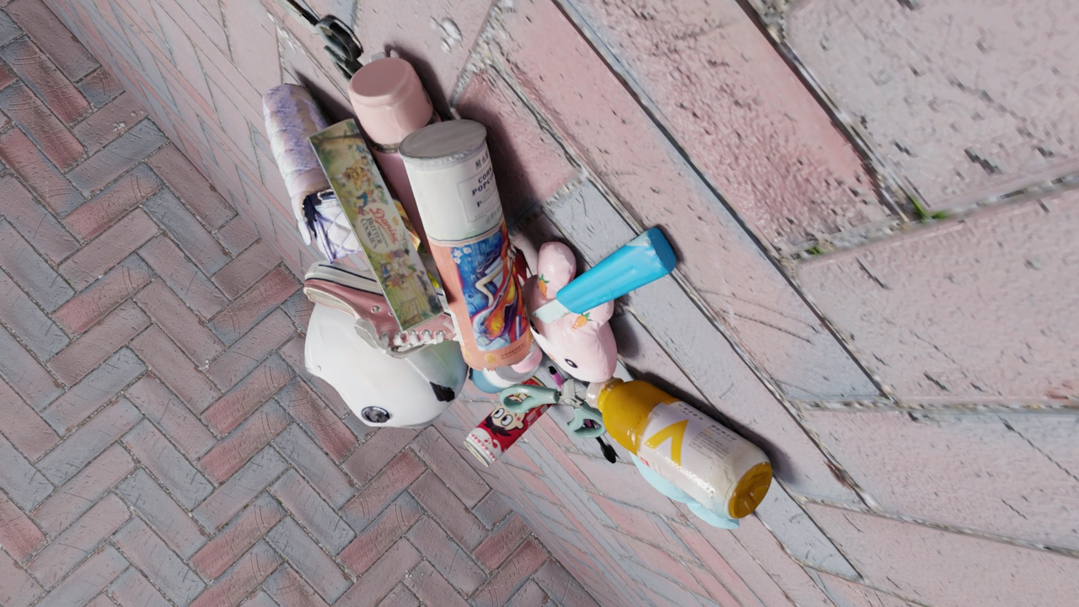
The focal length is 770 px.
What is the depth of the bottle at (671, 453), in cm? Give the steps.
Opposite edges: (591, 384), (763, 498)
Actual size ≈ 18.7 cm
Size in the image = √((763 − 591)² + (498 − 384)²) = 206 px
Depth = focal length × actual size ÷ size in the image = 770 × 18.7 ÷ 206 = 69.9 cm
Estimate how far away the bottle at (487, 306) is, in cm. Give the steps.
Opposite edges: (471, 236), (511, 365)
Actual size ≈ 14.9 cm
Size in the image = √((511 − 471)² + (365 − 236)²) = 135 px
Depth = focal length × actual size ÷ size in the image = 770 × 14.9 ÷ 135 = 85.0 cm
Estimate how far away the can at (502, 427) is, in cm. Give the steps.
Opposite edges: (470, 452), (542, 382)
Actual size ≈ 14.0 cm
Size in the image = √((542 − 470)² + (452 − 382)²) = 100 px
Depth = focal length × actual size ÷ size in the image = 770 × 14.0 ÷ 100 = 107.8 cm
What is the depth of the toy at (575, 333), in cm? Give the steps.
Opposite edges: (534, 268), (616, 369)
Actual size ≈ 11.9 cm
Size in the image = √((616 − 534)² + (369 − 268)²) = 130 px
Depth = focal length × actual size ÷ size in the image = 770 × 11.9 ÷ 130 = 70.5 cm
